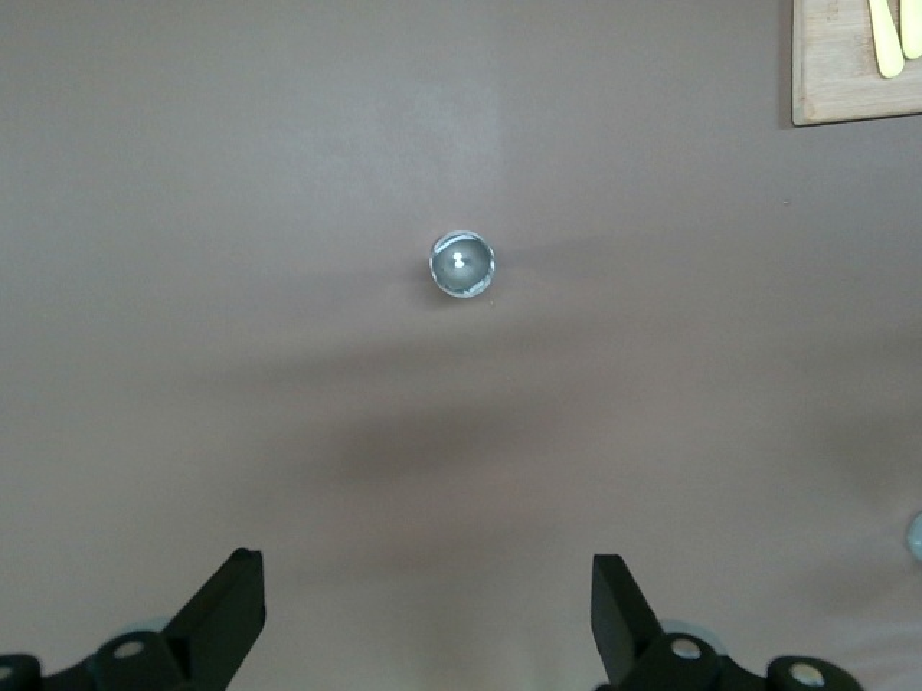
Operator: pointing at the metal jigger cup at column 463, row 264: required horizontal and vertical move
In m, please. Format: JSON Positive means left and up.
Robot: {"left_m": -0.007, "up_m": 0.107}
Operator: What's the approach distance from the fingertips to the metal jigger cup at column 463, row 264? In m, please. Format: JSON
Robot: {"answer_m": 0.298}
